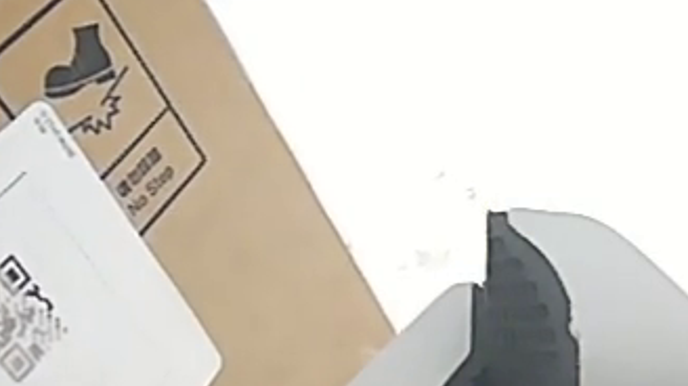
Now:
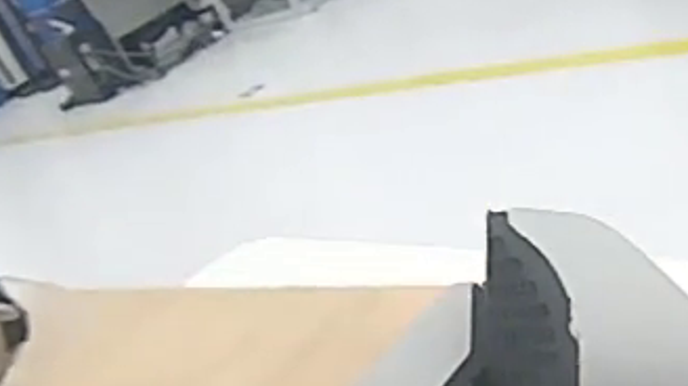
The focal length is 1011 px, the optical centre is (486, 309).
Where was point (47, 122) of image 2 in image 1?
out of view
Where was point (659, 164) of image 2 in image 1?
out of view
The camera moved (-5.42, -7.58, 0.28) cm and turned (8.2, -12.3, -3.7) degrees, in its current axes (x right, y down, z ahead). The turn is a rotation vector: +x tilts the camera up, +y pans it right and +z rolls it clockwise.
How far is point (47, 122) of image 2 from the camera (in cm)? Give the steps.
In image 1: out of view, so can't triangulate
Estimated depth ≈ 541.7 cm
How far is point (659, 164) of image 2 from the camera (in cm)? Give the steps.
In image 1: out of view, so can't triangulate
Estimated depth ≈ 210.9 cm
